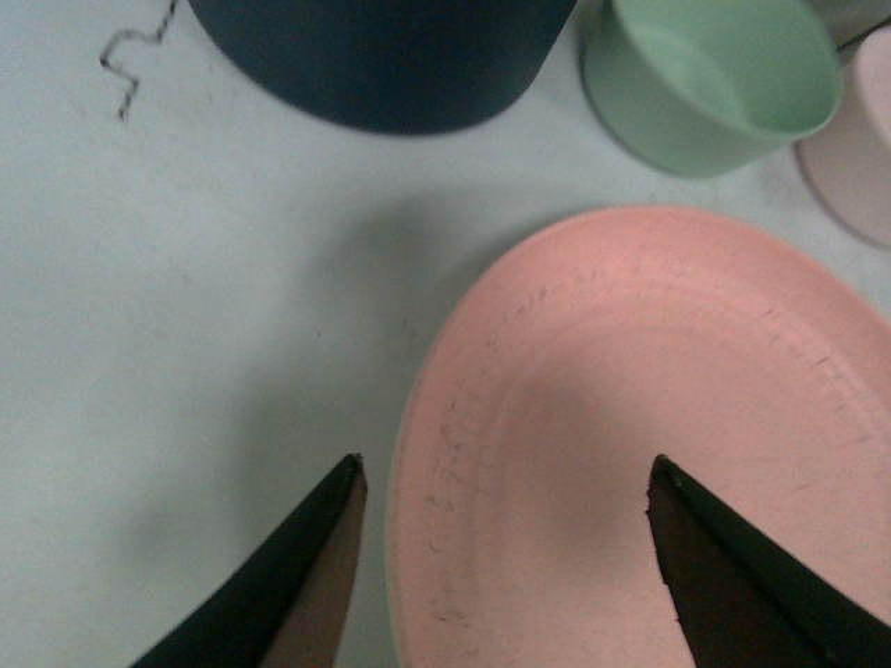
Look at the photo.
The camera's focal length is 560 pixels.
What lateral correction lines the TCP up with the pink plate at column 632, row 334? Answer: That's 61 mm right.
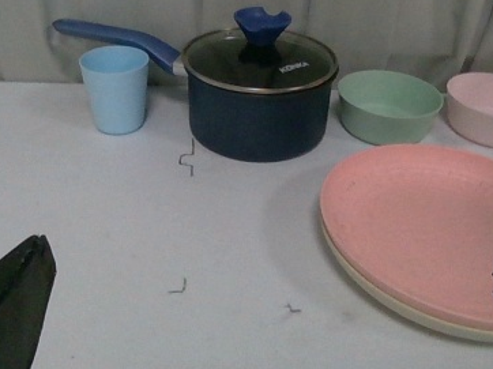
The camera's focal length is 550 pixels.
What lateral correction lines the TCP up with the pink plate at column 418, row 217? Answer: That's 177 mm right.
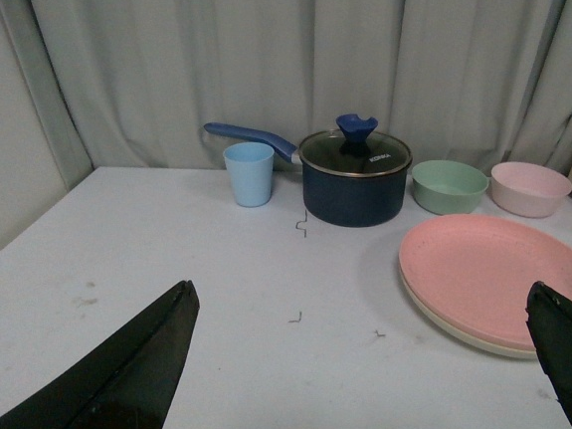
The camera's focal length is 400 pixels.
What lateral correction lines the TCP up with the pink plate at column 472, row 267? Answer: That's 182 mm right.
